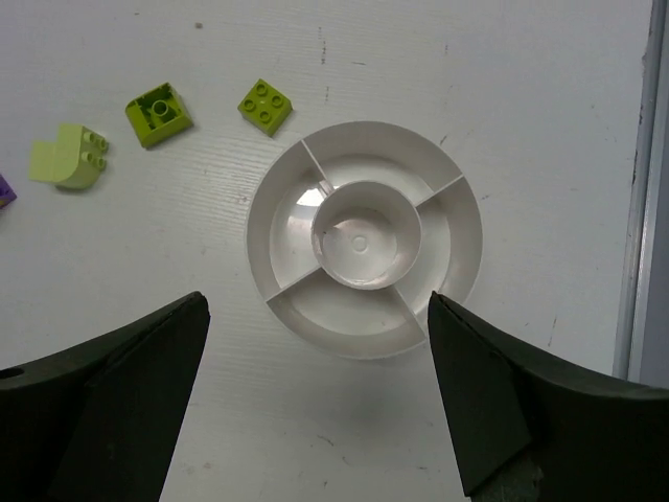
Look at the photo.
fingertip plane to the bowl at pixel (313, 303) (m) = 0.096
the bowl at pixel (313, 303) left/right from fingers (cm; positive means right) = -1.2
